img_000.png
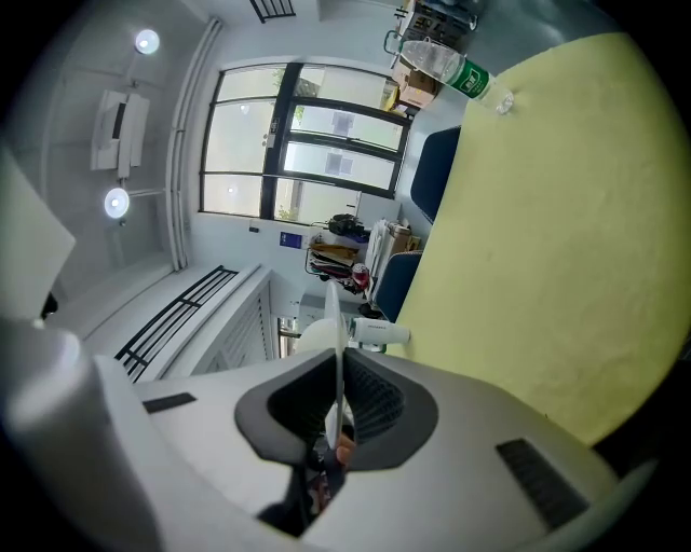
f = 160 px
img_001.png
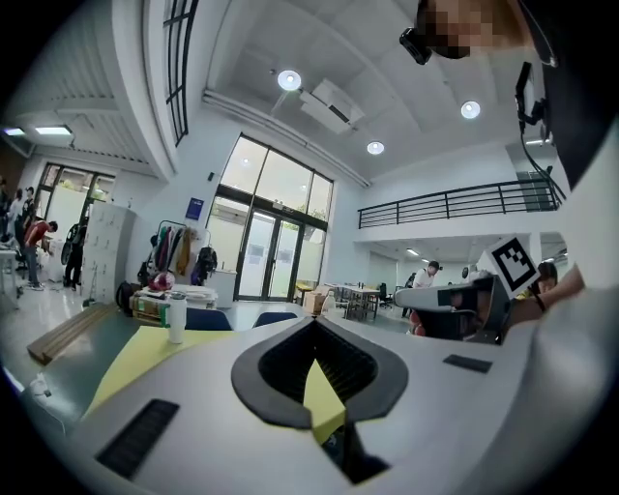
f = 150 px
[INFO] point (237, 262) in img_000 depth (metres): 3.45
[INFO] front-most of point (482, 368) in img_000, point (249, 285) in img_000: point (482, 368) in img_000
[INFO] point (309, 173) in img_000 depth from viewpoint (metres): 2.97
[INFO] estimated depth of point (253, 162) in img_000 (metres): 2.80
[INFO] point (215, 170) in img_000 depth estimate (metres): 2.80
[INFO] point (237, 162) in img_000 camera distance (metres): 2.78
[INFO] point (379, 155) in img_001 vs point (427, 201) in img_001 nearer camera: point (427, 201) in img_001
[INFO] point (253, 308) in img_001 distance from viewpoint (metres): 3.08
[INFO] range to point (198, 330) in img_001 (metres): 0.65
